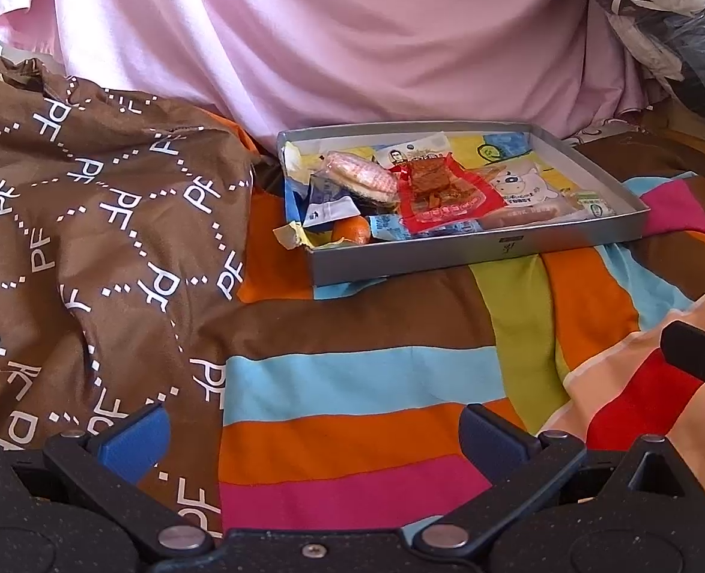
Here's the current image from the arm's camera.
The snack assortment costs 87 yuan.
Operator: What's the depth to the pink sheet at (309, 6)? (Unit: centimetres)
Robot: 49.2 centimetres
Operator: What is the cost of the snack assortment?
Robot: The snack assortment costs 87 yuan.
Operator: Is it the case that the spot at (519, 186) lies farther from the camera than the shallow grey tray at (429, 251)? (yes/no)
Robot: Yes
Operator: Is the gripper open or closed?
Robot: The gripper is open, with a clear gap between its jaws.
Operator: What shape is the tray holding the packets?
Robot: Rectangular, with low sides
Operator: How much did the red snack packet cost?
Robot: I can't tell what the red snack packet cost from a photo.
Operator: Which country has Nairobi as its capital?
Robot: Nairobi is the capital of Kenya.
